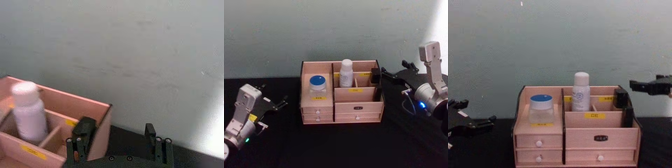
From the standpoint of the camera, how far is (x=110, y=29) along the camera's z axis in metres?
0.306

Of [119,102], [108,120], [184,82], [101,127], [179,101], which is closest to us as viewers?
[101,127]

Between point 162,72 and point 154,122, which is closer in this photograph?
point 162,72

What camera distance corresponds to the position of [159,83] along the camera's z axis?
32.8 centimetres

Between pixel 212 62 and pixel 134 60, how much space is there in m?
0.158

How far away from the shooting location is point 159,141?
0.441 feet

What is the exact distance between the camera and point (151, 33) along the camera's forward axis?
0.285 meters

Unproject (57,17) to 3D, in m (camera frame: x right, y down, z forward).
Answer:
(-0.130, -0.160, 0.331)

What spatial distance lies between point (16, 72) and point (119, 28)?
378 mm

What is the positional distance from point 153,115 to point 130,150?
0.355ft

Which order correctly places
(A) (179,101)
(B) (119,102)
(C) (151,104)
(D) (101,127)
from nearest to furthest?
(D) (101,127), (A) (179,101), (C) (151,104), (B) (119,102)

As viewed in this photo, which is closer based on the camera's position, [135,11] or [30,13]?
[135,11]

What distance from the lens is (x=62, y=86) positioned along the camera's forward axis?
1.395ft

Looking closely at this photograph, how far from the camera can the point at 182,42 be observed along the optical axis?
0.276 meters

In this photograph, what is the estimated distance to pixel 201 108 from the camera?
0.325m

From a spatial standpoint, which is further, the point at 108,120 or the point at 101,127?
the point at 108,120

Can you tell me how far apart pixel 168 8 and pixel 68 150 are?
0.931 ft

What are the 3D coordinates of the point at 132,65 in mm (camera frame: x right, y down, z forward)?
(51, -44, 328)

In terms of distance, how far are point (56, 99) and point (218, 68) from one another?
35.2 centimetres

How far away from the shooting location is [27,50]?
40.4cm

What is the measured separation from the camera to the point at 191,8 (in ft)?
0.812

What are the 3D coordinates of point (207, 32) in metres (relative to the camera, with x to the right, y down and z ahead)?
(0.181, -0.097, 0.257)

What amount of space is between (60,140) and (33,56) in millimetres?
268
